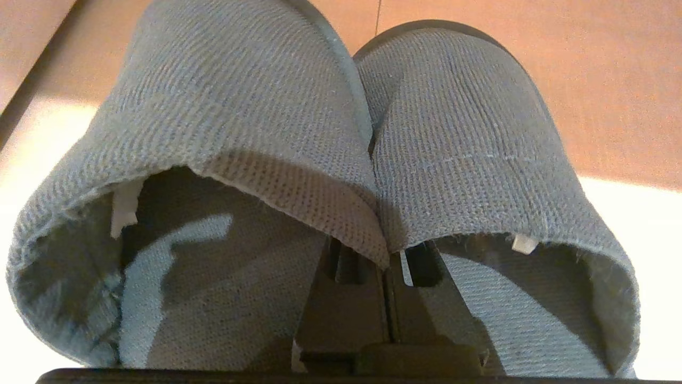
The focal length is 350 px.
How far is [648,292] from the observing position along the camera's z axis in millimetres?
289

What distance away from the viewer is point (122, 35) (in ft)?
1.11

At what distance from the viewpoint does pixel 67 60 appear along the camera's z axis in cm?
31.5

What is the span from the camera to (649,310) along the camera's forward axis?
284mm

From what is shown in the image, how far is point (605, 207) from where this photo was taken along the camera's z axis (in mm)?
322
